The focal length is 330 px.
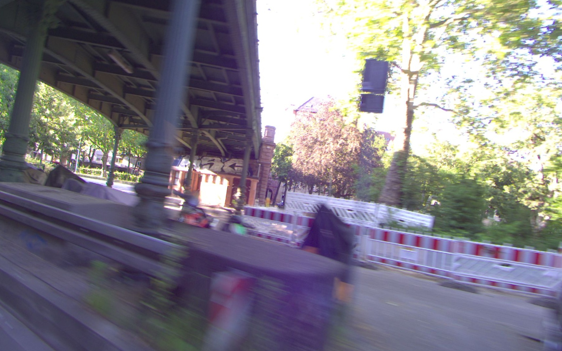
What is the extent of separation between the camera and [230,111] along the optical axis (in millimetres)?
17491

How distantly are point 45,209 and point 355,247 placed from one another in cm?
366

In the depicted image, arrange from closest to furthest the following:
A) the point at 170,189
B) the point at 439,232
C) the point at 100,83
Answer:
the point at 170,189, the point at 439,232, the point at 100,83

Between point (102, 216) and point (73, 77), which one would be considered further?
point (73, 77)

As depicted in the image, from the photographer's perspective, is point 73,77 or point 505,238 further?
point 73,77

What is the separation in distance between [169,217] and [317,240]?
1.78 meters

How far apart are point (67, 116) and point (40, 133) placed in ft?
9.14

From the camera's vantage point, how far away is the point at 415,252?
10962mm

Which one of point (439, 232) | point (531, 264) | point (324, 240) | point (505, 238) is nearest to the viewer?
point (324, 240)

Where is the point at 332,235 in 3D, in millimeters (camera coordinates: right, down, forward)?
(655, 730, 4085)

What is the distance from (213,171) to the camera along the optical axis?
33.1m

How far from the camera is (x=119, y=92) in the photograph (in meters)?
16.9

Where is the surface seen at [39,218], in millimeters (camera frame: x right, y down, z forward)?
(-2969, 508, 4069)

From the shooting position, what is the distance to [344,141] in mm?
36507

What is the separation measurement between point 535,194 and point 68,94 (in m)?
43.0

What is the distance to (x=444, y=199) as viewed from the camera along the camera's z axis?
1241cm

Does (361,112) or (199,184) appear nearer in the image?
(361,112)

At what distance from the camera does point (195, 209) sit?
6.20m

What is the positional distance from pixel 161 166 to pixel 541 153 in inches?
1481

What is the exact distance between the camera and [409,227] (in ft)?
37.9

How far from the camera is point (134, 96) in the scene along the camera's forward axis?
17284 millimetres

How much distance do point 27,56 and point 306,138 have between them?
111 feet

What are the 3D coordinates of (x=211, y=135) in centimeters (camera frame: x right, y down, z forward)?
(-518, -289, 2461)
